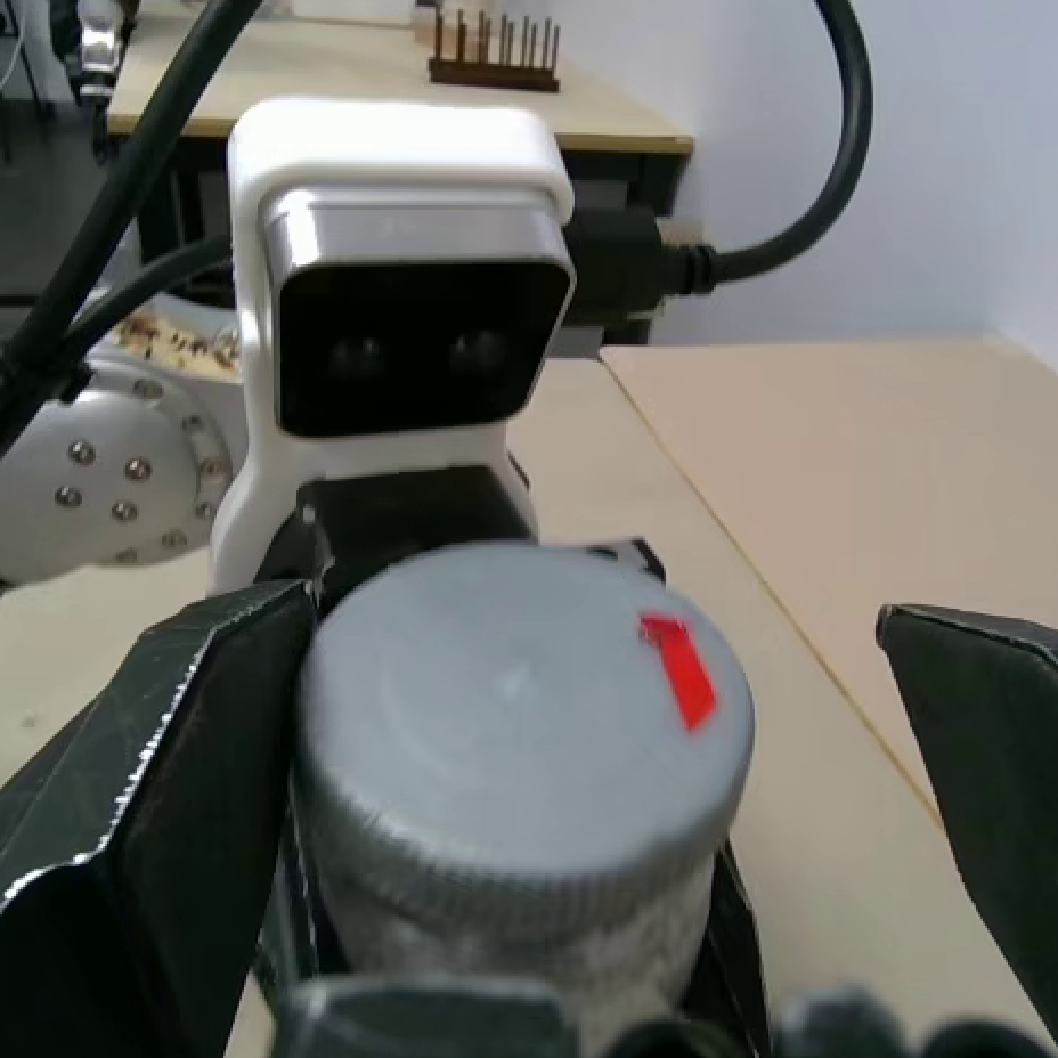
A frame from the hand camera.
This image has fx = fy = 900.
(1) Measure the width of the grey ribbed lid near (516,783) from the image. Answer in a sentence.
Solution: That'd be about 43 millimetres.
